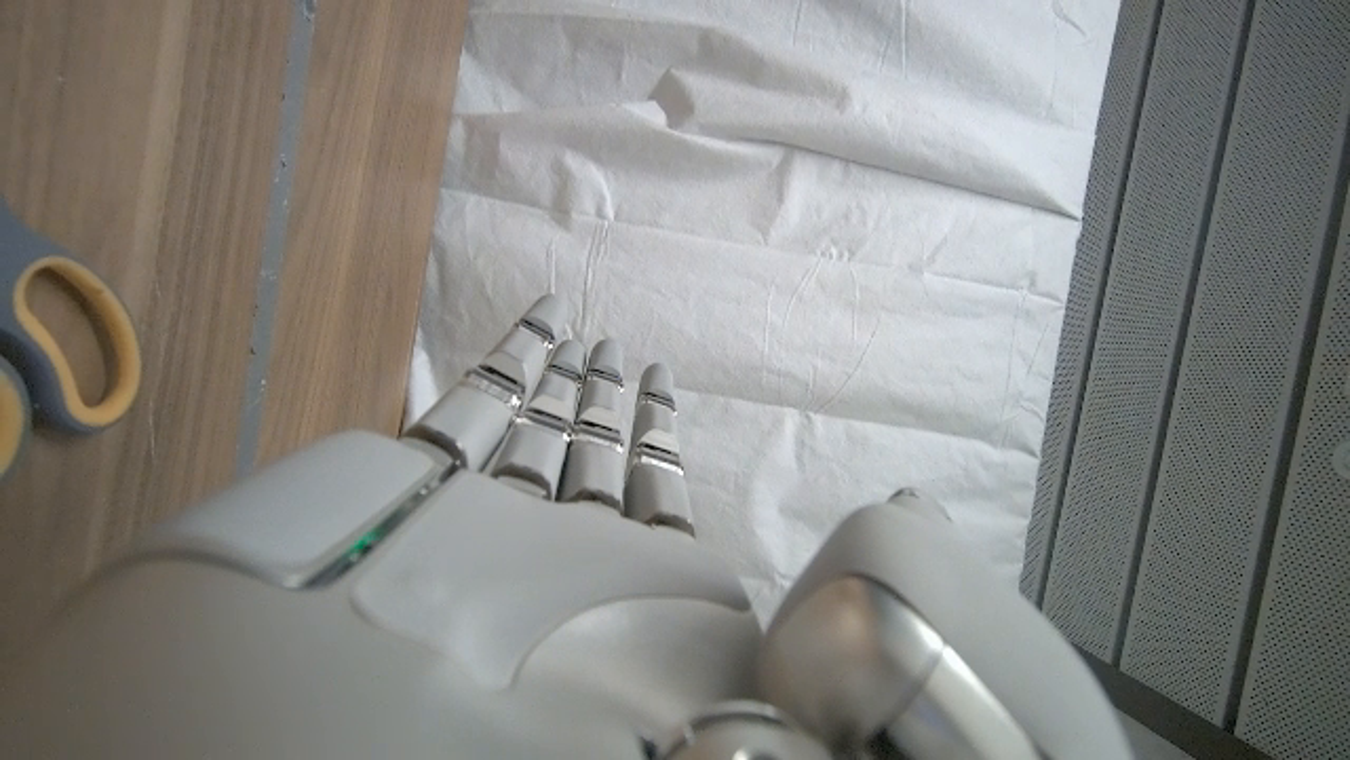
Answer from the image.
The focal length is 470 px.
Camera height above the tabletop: 195 millimetres
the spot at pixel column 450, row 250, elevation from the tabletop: 23 millimetres
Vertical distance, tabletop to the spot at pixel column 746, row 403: 403 millimetres
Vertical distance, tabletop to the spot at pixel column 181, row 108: 0 millimetres
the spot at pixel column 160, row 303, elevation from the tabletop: 0 millimetres
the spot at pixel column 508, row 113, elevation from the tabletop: 60 millimetres
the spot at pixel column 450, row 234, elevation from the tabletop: 20 millimetres
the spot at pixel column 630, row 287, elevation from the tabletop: 231 millimetres
